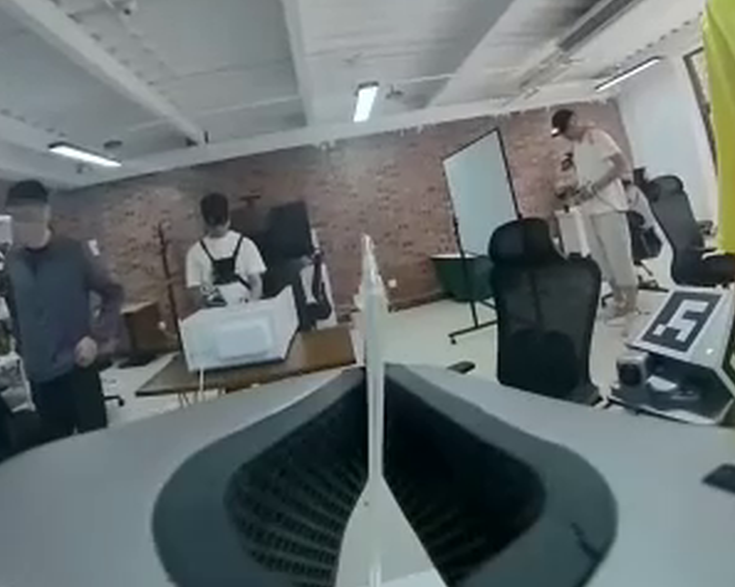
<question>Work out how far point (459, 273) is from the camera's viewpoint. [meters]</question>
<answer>4.94 meters.</answer>
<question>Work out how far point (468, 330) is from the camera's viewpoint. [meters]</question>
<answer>3.88 meters.</answer>
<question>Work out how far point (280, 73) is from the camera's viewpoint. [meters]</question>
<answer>3.26 meters.</answer>
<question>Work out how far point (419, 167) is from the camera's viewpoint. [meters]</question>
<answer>5.08 meters.</answer>
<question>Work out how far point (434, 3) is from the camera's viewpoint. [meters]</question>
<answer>2.40 meters.</answer>
